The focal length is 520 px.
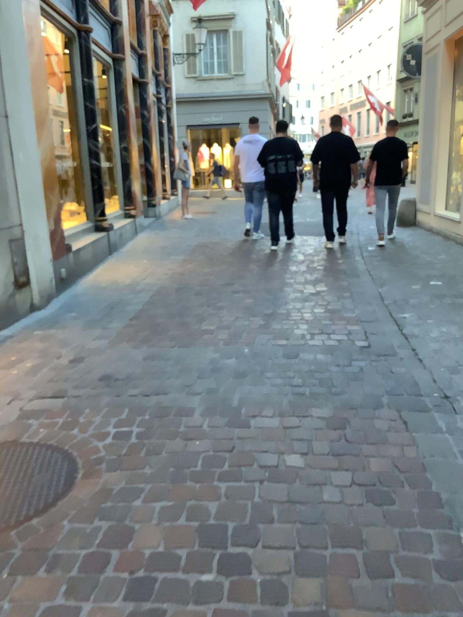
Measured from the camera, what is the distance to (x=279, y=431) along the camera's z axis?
2416mm

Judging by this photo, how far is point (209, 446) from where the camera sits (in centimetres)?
231

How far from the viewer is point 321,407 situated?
264 cm

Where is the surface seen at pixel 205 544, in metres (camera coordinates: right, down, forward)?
(-0.08, 0.80, 1.70)

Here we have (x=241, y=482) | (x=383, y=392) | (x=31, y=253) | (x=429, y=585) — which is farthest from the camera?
(x=31, y=253)

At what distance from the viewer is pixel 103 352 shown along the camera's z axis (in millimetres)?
3590

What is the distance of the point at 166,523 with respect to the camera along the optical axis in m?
1.81

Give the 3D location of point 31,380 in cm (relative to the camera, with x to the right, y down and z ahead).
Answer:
(-122, 49, 318)

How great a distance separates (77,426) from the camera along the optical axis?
2.58 meters

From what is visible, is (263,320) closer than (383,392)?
No

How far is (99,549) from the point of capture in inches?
67.4

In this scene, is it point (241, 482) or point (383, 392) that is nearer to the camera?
point (241, 482)

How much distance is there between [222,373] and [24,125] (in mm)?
2797

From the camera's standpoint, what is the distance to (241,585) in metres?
1.53

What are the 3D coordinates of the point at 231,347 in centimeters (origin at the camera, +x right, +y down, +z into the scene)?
(1, 31, 356)

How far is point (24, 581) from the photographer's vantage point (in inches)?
63.1

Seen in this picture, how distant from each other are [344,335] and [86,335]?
1.93 m

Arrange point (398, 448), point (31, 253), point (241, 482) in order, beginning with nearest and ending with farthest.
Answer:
1. point (241, 482)
2. point (398, 448)
3. point (31, 253)

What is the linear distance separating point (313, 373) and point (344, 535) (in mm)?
1398

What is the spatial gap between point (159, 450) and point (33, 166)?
123 inches

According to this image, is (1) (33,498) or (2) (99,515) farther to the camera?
(1) (33,498)

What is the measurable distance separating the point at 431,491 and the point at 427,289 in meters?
3.10

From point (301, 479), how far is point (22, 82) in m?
3.92
